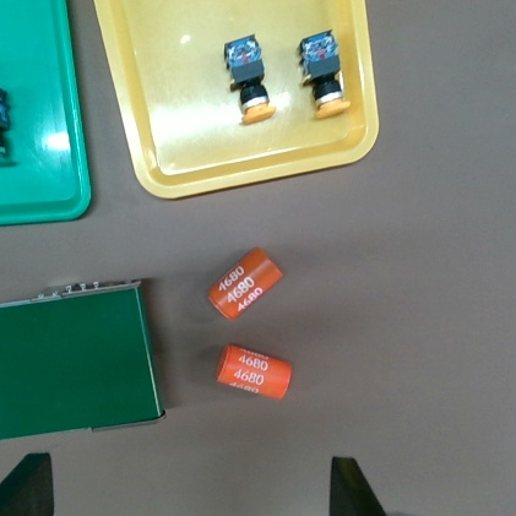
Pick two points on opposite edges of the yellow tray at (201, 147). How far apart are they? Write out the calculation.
Real size ≈ 26.7 cm
Edges: (117, 101), (373, 71)
Size in pixels = √((373 - 117)² + (101 - 71)²) = 258 px
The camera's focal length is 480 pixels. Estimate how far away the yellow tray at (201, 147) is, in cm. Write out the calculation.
Distance = focal length × real size / size in pixels = 480 × 26.7 / 258 = 49.7 cm
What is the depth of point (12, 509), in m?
0.122
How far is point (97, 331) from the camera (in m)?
0.502
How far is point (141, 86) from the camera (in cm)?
50.9
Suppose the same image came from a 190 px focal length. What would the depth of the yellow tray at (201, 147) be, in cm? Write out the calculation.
Distance = focal length × real size / size in pixels = 190 × 26.7 / 258 = 19.7 cm
